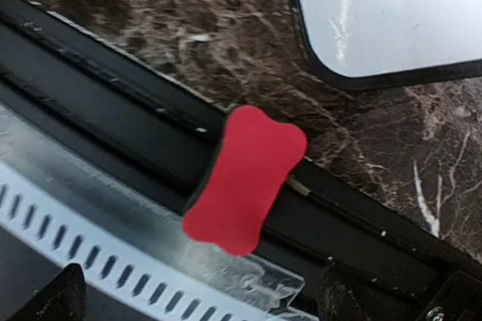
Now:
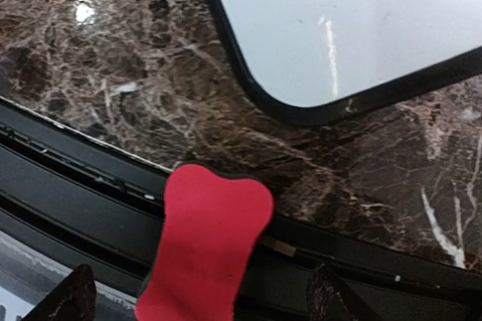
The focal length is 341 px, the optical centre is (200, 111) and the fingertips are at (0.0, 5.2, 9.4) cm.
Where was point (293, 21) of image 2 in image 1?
[351, 15]
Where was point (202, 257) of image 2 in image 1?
[245, 181]
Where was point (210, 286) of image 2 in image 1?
[246, 207]
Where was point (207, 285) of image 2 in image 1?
[244, 205]
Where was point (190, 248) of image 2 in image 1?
[236, 174]
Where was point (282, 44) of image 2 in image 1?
[339, 28]
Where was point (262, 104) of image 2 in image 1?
[316, 69]
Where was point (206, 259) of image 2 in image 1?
[247, 184]
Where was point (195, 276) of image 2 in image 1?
[236, 196]
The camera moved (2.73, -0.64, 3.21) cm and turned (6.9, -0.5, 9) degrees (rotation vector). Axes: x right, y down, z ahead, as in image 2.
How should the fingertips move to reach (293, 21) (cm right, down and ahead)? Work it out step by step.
Match in image 1: (351, 15)
Lens distortion: too large to triangulate
Depth ≈ 8.8 cm
Right of the camera = (x − centre x) × depth / focal length = (293 − 200) × 8.8 / 341 = 2.4 cm
Down from the camera = (y − centre y) × depth / focal length = (21 − 111) × 8.8 / 341 = -2.3 cm
From the fingertips = (right, down, depth) − fingertips = (2.4, -2.3, 8.8) − (0.0, 5.2, 9.4) = (2.4, -7.5, -0.6) cm
Between the fingers? no
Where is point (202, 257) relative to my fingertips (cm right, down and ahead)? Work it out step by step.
Match in image 1: (245, 181)
Lens distortion: small
With the camera's turn undone = (245, 181) rotated by (-6.9, 0.5, -9) degrees = (264, 217)
Parallax in x = 264 − 202 = 62 px
Pixels from centre = 264 − 200 = 64 px
Depth = (focal length × move right − pixels from centre × move ahead) / parallax = (341 × 2.73 − 64 × 3.21) / 62 = (930.93 − 205.44) / 62 = 725.49 / 62 = 11.7 cm
Right of the camera ≈ 0.1 cm
Down from the camera ≈ 5.3 cm
From the fingertips = (right, down, depth) − fingertips = (0.1, 5.3, 11.7) − (0.0, 5.2, 9.4) = (0.1, 0.1, 2.3) cm
Between the fingers? no
